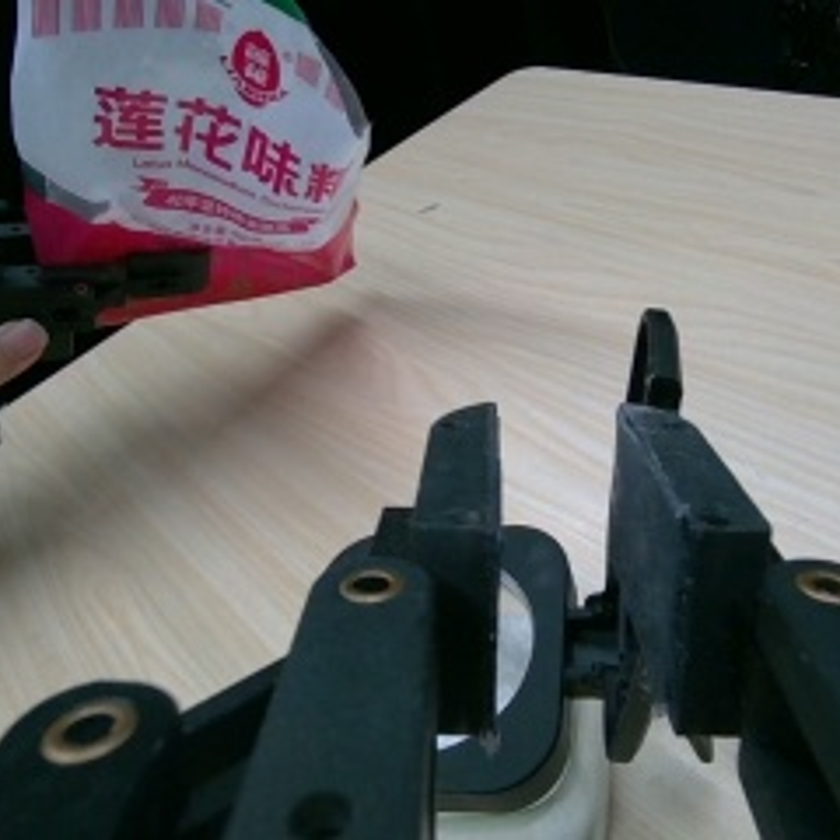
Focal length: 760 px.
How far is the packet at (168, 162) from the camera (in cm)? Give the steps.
Physical span ≈ 13.4 cm
Edges: (22, 162), (362, 162)
Span in the image = 362 - 22 = 340 px
Distance from the camera = focal length · physical span / span in the image = 760 · 13.4 / 340 = 30.0 cm
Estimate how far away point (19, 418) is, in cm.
47.5
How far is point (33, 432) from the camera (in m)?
0.46
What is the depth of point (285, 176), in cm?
33.2
